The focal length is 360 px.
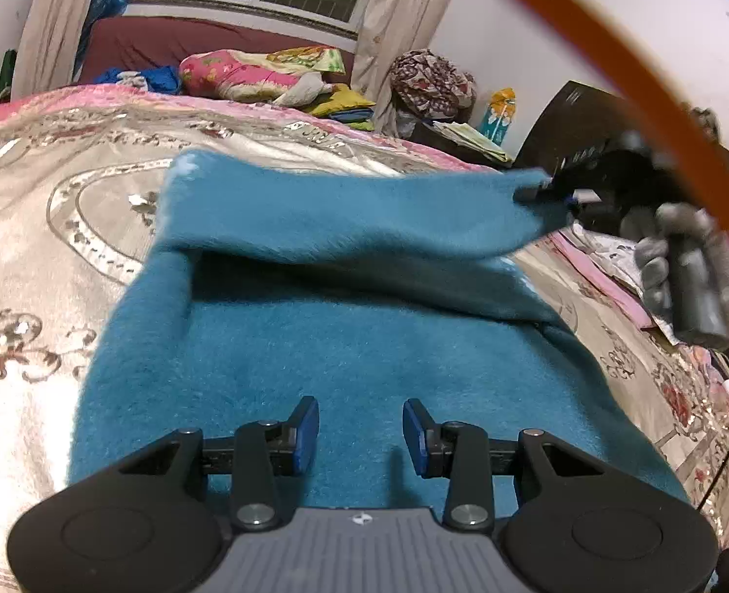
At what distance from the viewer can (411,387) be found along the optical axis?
210mm

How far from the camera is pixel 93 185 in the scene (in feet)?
0.937

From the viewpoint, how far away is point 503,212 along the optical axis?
281mm

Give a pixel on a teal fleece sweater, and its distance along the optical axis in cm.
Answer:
(349,354), 21.3 cm

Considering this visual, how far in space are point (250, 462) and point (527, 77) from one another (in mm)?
2136

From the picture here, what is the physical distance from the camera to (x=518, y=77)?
161.8 centimetres

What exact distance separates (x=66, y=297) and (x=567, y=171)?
0.353m

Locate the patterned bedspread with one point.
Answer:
(41, 255)

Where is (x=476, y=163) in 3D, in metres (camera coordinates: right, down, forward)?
(0.513, -0.617, 1.537)

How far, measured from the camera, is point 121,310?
0.512ft

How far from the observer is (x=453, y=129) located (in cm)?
161.1

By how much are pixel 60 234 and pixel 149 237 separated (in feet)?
0.261

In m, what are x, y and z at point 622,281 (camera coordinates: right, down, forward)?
(0.588, -0.044, 0.678)

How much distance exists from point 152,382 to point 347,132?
1006mm

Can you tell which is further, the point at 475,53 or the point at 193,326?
the point at 475,53

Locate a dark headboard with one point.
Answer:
[583,124]

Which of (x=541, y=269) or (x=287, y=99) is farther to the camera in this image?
(x=287, y=99)

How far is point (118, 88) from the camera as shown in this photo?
810 mm

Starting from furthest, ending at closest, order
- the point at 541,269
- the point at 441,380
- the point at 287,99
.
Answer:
the point at 287,99 → the point at 541,269 → the point at 441,380

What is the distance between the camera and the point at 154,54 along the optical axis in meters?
1.383
